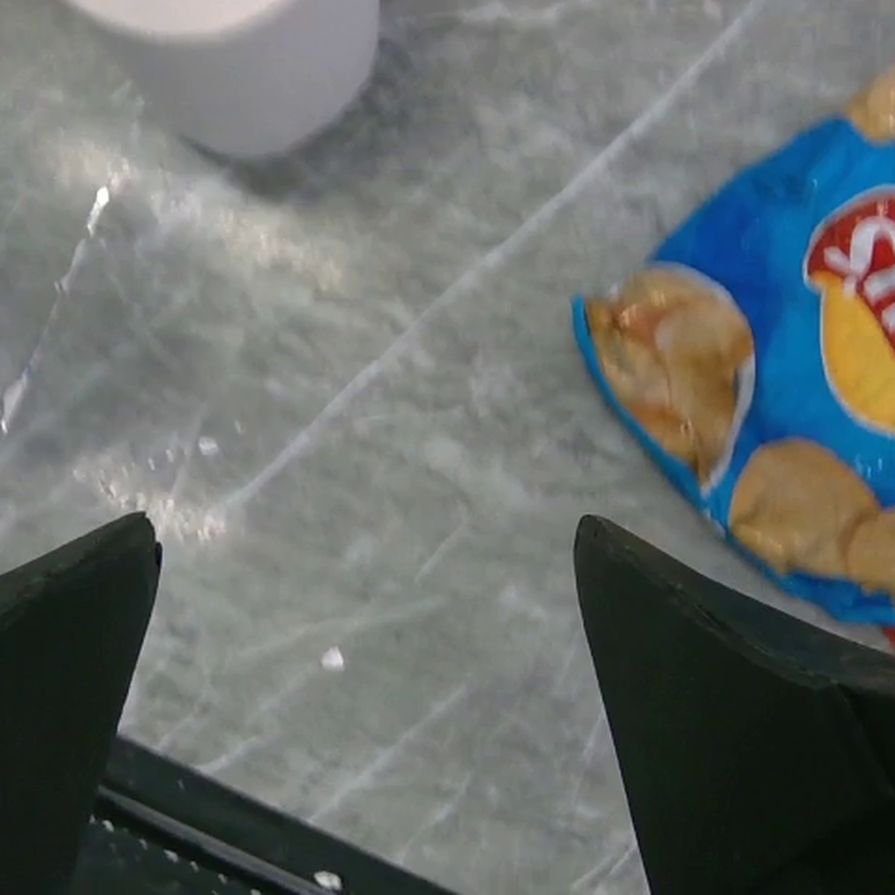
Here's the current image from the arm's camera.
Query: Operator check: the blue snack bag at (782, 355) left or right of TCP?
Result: right
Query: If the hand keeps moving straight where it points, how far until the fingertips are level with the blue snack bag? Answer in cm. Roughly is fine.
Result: 12 cm
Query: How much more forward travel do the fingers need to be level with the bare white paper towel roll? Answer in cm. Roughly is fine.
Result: 16 cm
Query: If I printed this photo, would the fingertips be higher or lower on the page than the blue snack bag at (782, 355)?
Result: lower
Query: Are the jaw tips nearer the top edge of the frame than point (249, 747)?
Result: yes
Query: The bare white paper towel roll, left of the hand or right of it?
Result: left
